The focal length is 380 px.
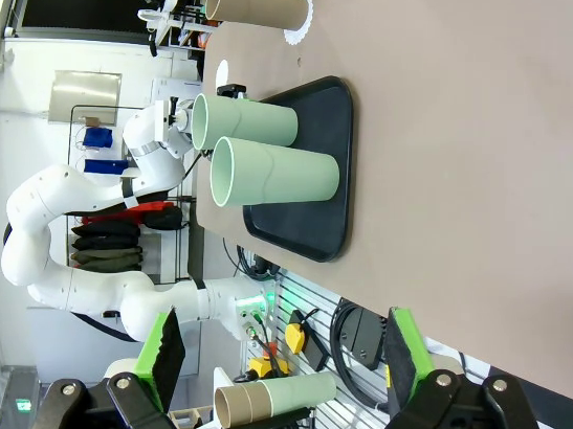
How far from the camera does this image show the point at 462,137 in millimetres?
337

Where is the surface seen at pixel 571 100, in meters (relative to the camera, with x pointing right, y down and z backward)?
(0.231, -0.091, -0.234)

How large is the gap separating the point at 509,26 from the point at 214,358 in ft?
13.159

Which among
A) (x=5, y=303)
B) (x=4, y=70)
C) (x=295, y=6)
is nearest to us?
(x=295, y=6)

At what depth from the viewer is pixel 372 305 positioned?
0.451 metres

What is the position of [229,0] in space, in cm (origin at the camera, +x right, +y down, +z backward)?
(-8.3, -32.4, -50.5)

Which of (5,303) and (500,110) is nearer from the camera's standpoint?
(500,110)

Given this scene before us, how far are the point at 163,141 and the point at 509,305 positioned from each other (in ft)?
1.982

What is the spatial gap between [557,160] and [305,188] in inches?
12.24

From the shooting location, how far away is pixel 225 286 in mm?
997

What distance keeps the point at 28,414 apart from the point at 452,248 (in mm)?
4747

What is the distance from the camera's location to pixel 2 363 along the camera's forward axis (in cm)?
345.9

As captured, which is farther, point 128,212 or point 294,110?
point 128,212

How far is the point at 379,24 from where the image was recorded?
432 mm

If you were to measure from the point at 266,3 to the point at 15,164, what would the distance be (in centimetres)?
414.2

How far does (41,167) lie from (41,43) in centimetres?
146.8

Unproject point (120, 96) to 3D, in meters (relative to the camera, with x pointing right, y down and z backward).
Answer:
(-1.867, -1.339, -3.866)

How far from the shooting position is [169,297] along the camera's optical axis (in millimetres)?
900

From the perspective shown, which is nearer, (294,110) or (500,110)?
(500,110)

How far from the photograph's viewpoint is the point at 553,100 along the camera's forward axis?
24.9cm

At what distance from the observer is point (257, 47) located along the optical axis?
0.757 m

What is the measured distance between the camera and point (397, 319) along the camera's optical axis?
122mm

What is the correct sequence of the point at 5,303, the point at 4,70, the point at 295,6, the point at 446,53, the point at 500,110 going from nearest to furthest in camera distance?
the point at 500,110 < the point at 446,53 < the point at 295,6 < the point at 4,70 < the point at 5,303
